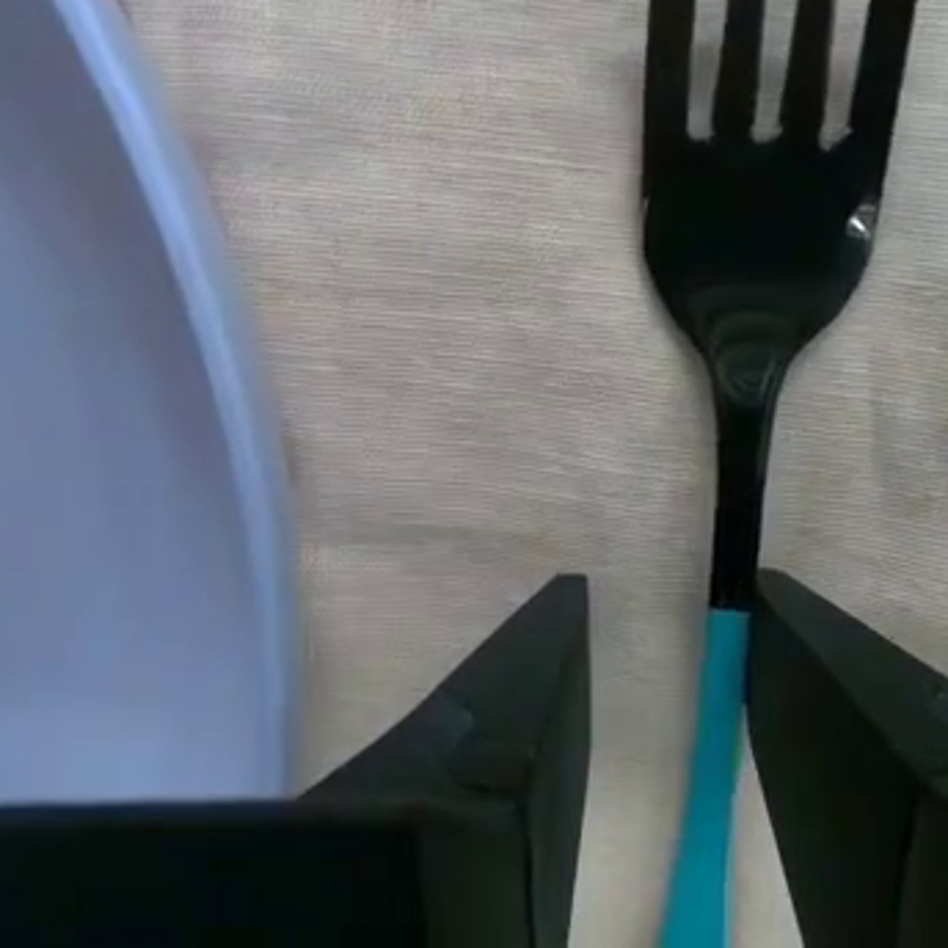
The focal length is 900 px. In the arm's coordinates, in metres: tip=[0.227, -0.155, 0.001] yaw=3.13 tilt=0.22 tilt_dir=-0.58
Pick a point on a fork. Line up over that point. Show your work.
Fork: at (759, 205)
Spot straight below the gripper: (664, 603)
Error right in the image ≈ 0.009 m
Error up in the image ≈ 0.047 m
Image right, in the arm's axes = (cos(yaw), sin(yaw)) = (cos(3.13), sin(3.13)) = (-1.000, 0.012)
Image up, in the arm's axes = (-sin(yaw), cos(yaw)) = (-0.012, -1.000)
Move = error right × image right + error up × image up = 0.009 × (-1.000, 0.012) + 0.047 × (-0.012, -1.000) = (-0.010, -0.047) m
Goal = tip + move = (0.227, -0.155) + (-0.010, -0.047) = (0.217, -0.202) m
Length of the move = √((-0.010)² + (-0.047)²) = 0.048 m
Already lined up (within 0.02 m)? 0.048 ≥ 0.02, so no
